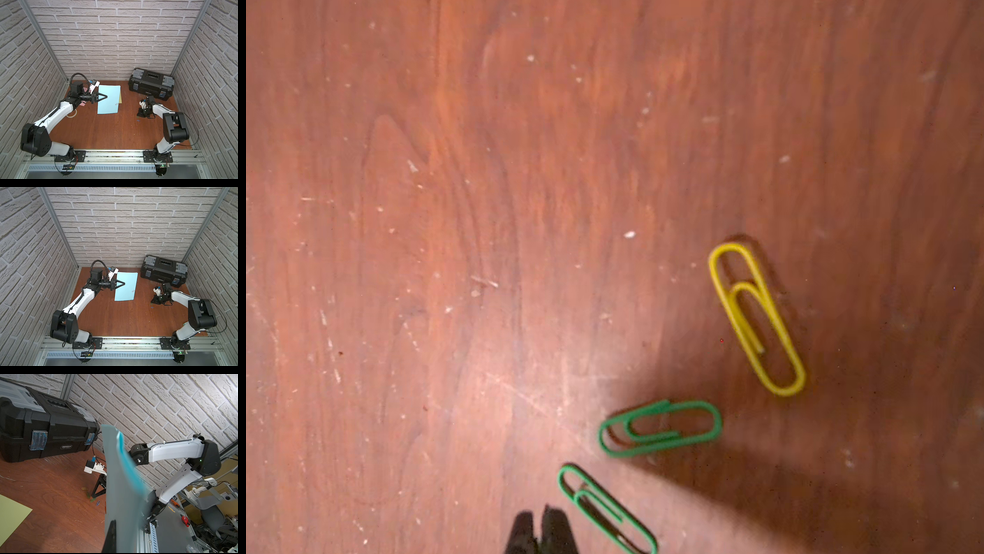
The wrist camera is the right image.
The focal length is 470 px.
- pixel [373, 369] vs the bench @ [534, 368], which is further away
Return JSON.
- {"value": "pixel [373, 369]"}
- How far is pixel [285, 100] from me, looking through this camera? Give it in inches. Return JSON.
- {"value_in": 5.0}
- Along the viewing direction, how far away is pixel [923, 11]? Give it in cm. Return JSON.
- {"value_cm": 7.6}
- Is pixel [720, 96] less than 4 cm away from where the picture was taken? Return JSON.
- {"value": false}
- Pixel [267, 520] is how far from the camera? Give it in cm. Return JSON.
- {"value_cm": 18.2}
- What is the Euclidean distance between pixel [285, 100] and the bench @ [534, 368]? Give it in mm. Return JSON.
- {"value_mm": 107}
